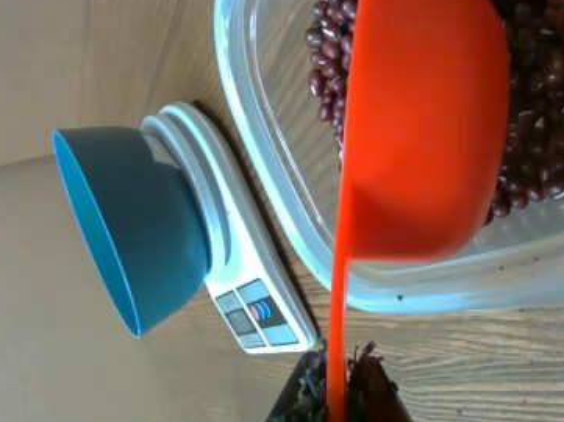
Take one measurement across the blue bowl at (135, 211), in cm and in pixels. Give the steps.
Physical size ≈ 13.8 cm
Edges: (100, 129), (178, 308)
Size in the image = √((178 - 100)² + (308 - 129)²) = 195 px
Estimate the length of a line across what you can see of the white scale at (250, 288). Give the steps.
Physical size ≈ 21.2 cm
Edges: (166, 106), (280, 351)
Size in the image = √((280 - 166)² + (351 - 106)²) = 270 px
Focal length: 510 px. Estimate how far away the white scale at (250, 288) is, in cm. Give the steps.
Distance = focal length × physical size / size in the image = 510 × 21.2 / 270 = 40.0 cm
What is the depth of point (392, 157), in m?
0.09
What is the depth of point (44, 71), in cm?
71.5
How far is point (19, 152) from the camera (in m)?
0.96
